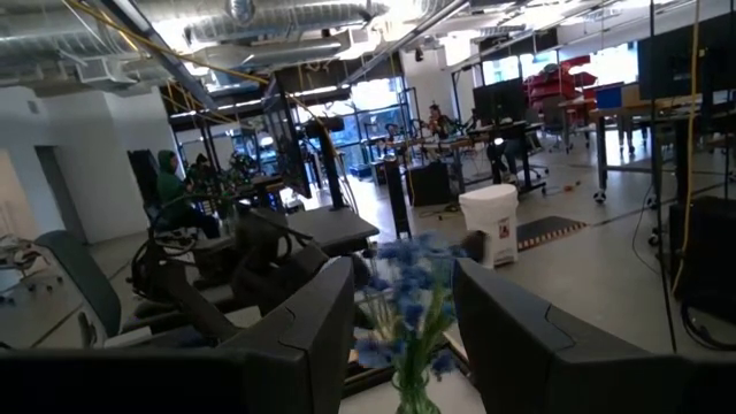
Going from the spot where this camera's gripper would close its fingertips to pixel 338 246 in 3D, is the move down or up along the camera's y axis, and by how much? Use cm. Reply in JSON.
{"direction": "down", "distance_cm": 9.8}

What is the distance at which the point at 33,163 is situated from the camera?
4986mm

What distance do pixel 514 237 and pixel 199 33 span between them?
3.790 m

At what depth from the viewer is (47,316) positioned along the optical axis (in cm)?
372.0

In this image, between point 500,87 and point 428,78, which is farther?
point 428,78

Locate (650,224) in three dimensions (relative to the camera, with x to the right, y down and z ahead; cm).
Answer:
(236.8, 13.7, 315.0)

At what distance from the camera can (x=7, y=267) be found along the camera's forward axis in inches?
176.94

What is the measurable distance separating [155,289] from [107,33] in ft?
13.449

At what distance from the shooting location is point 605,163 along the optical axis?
3851 mm

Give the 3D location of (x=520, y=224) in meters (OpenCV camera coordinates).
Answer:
(1.514, 0.165, 3.810)

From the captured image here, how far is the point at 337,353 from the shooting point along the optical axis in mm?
78

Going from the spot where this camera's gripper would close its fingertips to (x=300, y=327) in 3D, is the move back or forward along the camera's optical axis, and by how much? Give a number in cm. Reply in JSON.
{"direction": "back", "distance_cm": 4.4}

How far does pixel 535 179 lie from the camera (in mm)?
4973

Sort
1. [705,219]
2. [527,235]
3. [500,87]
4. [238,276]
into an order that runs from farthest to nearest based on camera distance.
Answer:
[500,87] > [527,235] > [705,219] > [238,276]

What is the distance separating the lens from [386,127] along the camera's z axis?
18.208ft

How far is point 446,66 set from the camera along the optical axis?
18.310 feet

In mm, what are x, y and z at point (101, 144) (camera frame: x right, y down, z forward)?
(-3915, -932, 5350)

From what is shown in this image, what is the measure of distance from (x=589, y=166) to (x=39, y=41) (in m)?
6.586

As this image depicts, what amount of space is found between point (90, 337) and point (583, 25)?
6161 mm

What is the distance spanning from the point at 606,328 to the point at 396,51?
4701 millimetres

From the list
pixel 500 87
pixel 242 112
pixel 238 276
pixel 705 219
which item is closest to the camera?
pixel 238 276

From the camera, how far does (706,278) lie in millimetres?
1911

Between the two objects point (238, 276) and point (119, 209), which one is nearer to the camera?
point (238, 276)

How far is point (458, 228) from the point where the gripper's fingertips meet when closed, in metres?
4.029

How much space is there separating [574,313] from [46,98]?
6909 mm

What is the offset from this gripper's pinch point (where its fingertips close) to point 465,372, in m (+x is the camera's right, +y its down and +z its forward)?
(0.156, 0.274, 0.556)

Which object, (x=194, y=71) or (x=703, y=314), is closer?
(x=703, y=314)
